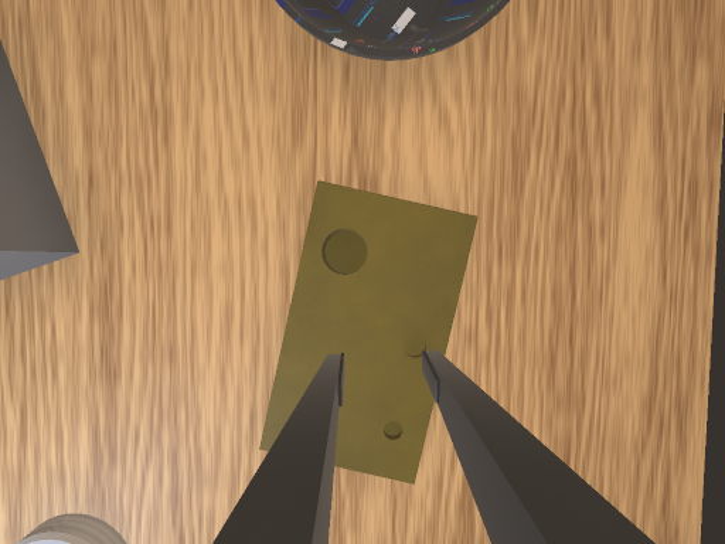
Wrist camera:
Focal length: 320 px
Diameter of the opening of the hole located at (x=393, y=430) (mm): 13 millimeters
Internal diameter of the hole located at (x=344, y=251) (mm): 31 millimeters
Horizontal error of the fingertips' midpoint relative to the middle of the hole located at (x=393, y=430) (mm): 73 millimeters
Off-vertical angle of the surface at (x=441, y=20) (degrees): 45°
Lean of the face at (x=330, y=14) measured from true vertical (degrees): 45°
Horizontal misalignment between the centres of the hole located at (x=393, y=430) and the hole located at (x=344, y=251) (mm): 128 millimeters
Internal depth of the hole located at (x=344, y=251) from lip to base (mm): 18 millimeters
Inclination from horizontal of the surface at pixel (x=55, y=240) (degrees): 90°
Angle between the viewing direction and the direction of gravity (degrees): 2°
